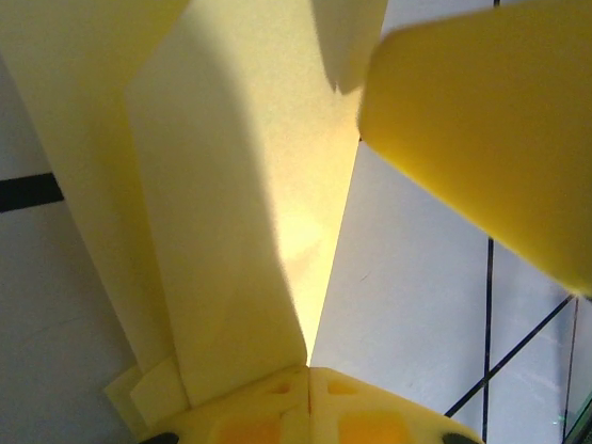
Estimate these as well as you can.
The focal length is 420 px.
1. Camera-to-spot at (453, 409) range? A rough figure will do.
It's 146 mm away.
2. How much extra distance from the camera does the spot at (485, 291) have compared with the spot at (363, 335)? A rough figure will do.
42 mm farther.
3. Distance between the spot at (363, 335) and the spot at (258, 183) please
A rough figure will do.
I get 55 mm.
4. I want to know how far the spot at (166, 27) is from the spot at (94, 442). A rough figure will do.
Best guess: 66 mm.
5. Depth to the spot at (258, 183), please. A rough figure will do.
73 mm from the camera.
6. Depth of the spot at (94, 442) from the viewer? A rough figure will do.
The spot at (94, 442) sits about 67 mm away.
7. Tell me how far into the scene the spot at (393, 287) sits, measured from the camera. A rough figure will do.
The camera is 113 mm from the spot at (393, 287).
